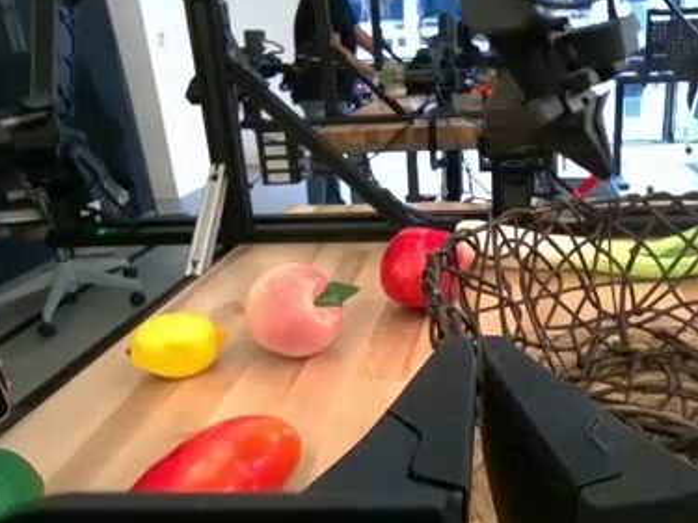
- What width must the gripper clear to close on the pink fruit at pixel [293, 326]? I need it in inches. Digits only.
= 3.1
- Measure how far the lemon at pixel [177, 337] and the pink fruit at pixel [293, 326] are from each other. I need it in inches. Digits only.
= 3.5
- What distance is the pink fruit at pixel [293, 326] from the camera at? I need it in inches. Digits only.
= 18.8
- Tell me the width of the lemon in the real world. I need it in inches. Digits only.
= 2.5
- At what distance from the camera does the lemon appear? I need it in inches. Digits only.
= 18.4
